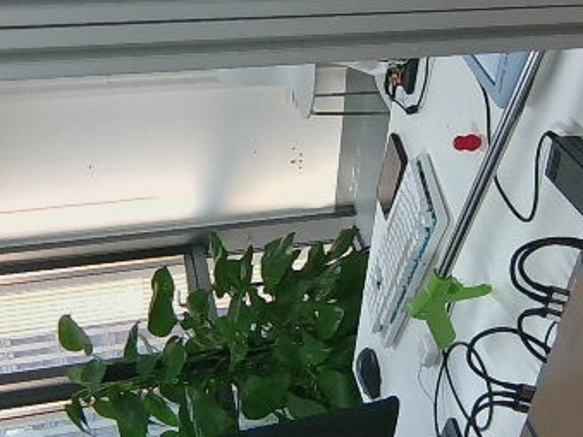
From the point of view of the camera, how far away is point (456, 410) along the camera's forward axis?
3.975 feet

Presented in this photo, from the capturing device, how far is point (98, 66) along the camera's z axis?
1.416 feet

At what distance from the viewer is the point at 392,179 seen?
53.98 inches

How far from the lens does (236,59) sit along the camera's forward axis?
0.446 metres

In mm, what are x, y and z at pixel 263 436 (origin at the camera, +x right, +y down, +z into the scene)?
(-33, 269, 1002)

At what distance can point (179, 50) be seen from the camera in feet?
1.441

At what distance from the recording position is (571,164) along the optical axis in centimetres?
75.9

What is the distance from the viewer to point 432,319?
1.024m

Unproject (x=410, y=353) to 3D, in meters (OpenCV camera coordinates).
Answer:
(0.209, 0.238, 1.406)

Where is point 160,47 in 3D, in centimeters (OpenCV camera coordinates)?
(-7.1, -9.3, 43.8)

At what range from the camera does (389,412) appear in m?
1.037

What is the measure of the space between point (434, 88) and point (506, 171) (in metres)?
0.248

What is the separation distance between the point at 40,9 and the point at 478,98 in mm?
707

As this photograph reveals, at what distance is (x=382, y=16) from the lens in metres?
0.446

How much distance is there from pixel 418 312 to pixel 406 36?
605 millimetres

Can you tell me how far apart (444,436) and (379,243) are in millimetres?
372

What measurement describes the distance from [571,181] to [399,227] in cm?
53.3
